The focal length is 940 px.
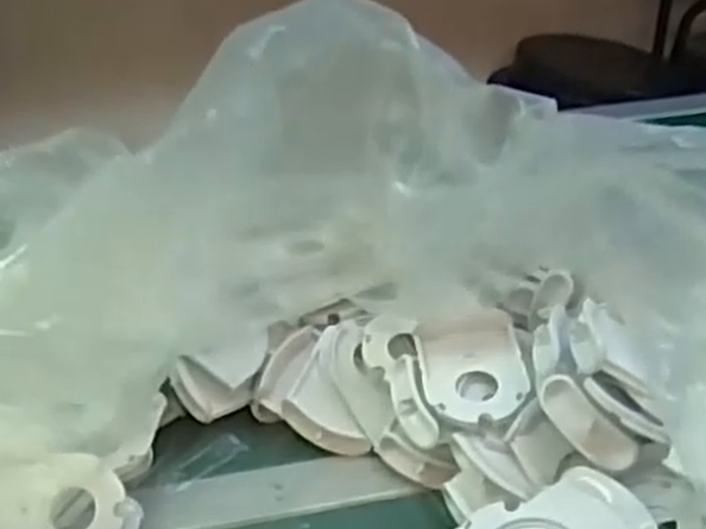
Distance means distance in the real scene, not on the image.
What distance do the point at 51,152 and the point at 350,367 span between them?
21.3 centimetres

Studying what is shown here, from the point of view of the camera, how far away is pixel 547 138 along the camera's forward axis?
540 millimetres

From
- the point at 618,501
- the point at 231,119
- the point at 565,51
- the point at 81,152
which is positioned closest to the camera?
the point at 618,501

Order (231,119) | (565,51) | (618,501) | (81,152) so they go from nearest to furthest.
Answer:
(618,501), (231,119), (81,152), (565,51)

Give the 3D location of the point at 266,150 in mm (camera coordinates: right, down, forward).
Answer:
(-47, -62, 519)

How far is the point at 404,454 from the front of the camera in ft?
1.737

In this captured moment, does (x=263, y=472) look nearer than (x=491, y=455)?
No

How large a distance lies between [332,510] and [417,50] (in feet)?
0.869

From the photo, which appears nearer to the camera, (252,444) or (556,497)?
(556,497)

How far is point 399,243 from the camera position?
1.812 feet

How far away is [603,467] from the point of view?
46.0cm

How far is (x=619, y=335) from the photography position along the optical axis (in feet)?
1.568

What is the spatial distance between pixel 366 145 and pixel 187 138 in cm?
14.0

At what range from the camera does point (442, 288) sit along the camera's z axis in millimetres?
557

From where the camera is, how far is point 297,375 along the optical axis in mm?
574

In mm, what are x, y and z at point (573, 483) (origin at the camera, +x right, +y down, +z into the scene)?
(109, 108, 458)

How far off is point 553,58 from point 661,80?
23.4 cm

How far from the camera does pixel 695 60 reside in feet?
6.247

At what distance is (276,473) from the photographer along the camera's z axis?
54.6cm

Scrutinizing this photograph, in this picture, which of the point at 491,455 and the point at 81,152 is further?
the point at 81,152

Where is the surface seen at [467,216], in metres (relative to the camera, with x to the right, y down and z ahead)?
(0.068, -0.028, 0.560)

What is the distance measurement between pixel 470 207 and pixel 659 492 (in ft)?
0.644

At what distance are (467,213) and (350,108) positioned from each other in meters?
0.096
